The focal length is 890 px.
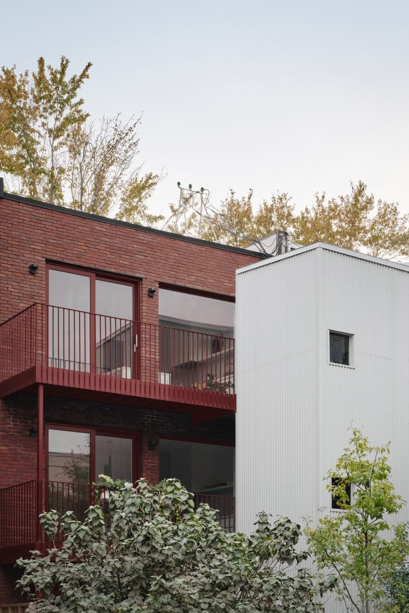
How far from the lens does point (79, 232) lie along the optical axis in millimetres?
20703

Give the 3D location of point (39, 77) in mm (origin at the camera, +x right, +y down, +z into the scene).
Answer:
(-6581, -9130, 35688)

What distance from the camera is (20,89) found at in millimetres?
35562

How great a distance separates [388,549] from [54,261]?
963cm

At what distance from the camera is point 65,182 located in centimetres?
3644

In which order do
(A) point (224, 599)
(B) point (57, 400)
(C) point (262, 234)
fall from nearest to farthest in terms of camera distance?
(A) point (224, 599) < (B) point (57, 400) < (C) point (262, 234)

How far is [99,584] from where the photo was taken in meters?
12.4

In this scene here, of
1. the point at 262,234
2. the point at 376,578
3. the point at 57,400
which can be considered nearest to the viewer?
the point at 376,578

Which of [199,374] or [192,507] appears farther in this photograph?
[199,374]

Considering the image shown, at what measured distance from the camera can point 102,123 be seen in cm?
3750

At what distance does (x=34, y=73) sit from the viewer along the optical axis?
3575 cm

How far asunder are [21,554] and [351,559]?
6.34 meters

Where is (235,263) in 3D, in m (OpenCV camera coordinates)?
(0.82, -1.13, 23.36)

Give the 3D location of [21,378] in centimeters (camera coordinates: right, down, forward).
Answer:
(-372, 146, 1823)

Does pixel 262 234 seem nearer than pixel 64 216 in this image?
No

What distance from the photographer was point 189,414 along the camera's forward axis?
21844 mm

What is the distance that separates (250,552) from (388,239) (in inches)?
1112

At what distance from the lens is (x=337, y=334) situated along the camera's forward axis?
739 inches

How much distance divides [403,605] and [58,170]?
79.7 ft

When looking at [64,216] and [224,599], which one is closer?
[224,599]

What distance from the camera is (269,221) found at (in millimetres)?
40094

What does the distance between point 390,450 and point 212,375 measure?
16.1ft

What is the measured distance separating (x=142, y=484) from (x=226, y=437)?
10217 mm
